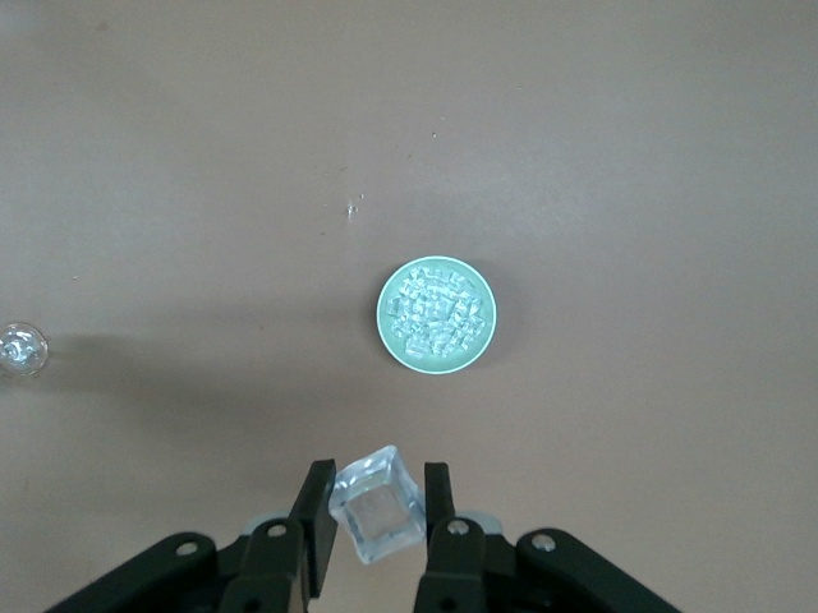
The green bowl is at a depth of 586 mm.
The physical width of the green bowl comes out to 136 mm.
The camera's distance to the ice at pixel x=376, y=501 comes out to 167 mm.
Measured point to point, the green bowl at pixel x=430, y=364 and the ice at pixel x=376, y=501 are 420 mm apart.
